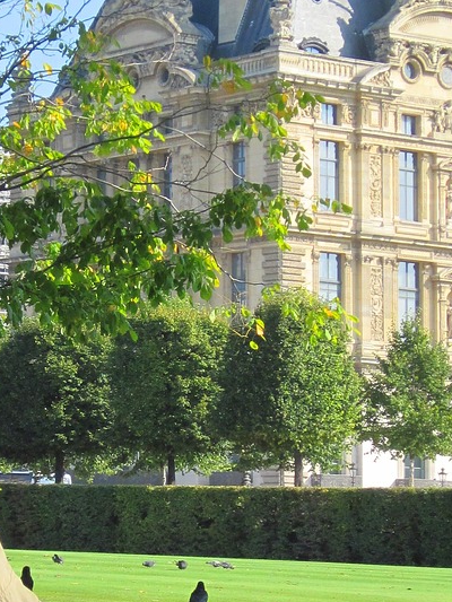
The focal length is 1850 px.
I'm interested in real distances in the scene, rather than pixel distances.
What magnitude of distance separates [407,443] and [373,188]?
13.4 meters

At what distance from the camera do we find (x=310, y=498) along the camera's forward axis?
142 feet

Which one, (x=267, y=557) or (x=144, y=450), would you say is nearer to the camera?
(x=267, y=557)

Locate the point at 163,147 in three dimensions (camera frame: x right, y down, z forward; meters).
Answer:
(-2.47, -6.04, 73.13)

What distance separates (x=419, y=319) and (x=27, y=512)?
1306 inches

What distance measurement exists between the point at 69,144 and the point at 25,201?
47.5 m

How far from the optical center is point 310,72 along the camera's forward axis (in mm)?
74835

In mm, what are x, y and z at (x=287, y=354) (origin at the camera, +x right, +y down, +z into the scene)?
(1967, 1704, 59588)

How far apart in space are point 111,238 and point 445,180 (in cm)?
6365

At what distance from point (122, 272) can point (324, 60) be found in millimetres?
58905

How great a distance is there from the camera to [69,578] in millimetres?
28418

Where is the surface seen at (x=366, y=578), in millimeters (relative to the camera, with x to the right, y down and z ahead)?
(2402, 4751, 31758)

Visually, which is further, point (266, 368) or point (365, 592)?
point (266, 368)

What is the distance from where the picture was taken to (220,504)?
44.3 meters

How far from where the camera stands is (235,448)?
61.3m

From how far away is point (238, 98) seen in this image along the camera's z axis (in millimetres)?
72805

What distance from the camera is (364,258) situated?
7677 centimetres

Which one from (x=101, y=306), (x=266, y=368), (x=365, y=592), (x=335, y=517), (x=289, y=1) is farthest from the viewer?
(x=289, y=1)

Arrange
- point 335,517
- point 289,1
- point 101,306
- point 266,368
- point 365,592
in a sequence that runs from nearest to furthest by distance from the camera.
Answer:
point 101,306 → point 365,592 → point 335,517 → point 266,368 → point 289,1

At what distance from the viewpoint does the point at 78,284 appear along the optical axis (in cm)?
1740

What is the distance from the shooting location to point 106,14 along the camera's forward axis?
78911mm

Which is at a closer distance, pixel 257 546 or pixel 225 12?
pixel 257 546

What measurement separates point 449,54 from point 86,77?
201 ft
